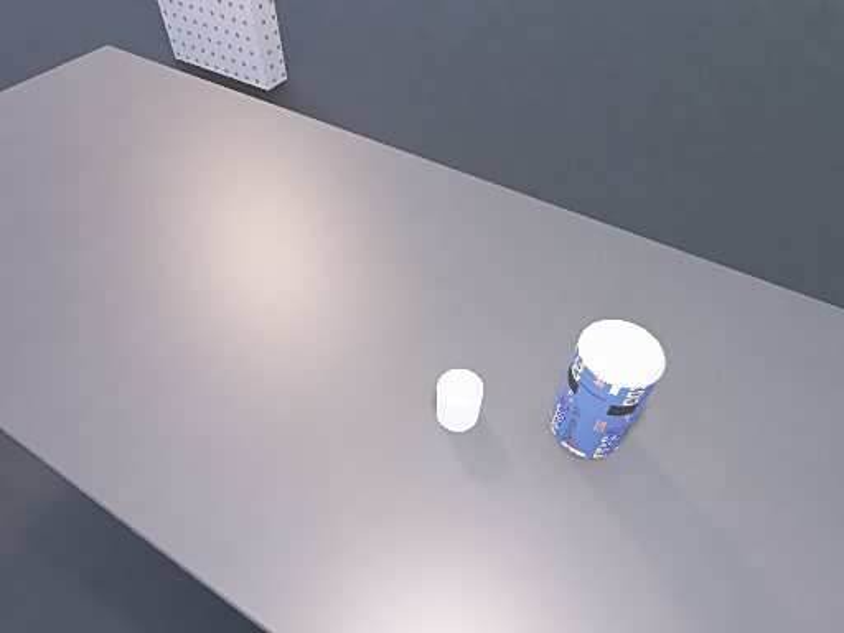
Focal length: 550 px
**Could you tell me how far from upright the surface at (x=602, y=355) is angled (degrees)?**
90 degrees

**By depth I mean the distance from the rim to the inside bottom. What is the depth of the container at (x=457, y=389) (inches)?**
1.6in

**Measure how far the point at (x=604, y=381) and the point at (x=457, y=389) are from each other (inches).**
6.2in

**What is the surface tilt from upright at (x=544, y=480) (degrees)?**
90 degrees

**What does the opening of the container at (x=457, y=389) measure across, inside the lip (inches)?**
1.4in

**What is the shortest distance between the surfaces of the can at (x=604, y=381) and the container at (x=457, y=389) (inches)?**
2.6in

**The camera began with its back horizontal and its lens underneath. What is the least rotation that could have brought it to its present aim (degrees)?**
41 degrees

